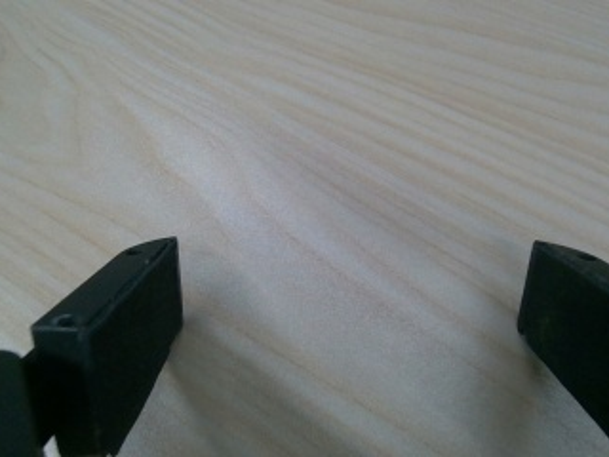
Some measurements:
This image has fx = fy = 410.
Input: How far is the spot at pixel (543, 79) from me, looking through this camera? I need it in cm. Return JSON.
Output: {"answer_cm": 14}
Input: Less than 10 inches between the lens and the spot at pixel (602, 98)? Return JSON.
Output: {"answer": true}
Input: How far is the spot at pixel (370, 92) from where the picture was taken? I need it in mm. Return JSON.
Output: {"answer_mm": 136}
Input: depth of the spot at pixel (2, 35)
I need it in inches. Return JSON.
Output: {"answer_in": 6}
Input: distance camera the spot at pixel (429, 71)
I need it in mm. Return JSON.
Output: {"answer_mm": 140}
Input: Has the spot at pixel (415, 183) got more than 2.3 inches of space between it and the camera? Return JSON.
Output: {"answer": true}
